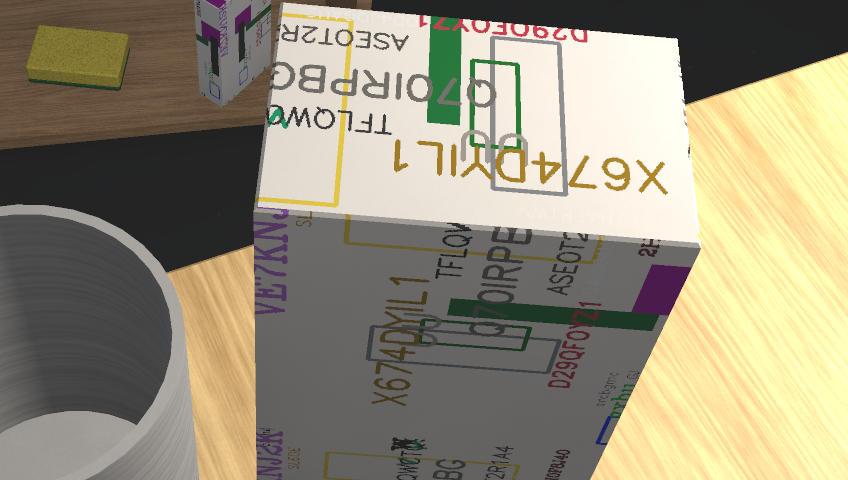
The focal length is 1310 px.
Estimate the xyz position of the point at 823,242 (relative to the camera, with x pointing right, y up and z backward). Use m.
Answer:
(0.149, -0.001, -0.486)

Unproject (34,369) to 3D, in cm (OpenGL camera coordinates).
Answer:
(-11.5, -3.8, -38.8)

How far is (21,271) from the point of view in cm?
34.6

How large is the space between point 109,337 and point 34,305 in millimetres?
23

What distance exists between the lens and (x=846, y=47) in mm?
1844

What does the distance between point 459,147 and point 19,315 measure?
5.81 inches

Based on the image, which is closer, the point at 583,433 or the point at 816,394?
the point at 583,433

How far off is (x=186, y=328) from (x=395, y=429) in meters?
0.114

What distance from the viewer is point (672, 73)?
1.008 ft

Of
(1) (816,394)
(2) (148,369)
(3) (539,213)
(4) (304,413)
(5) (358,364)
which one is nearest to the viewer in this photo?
(3) (539,213)

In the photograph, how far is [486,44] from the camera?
1.006 ft

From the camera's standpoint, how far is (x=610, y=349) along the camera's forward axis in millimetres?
315

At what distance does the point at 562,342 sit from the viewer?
0.313 metres

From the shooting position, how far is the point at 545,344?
314mm

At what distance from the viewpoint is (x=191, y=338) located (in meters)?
0.436

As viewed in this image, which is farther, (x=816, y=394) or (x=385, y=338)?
(x=816, y=394)

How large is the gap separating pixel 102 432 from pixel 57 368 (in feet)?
0.100
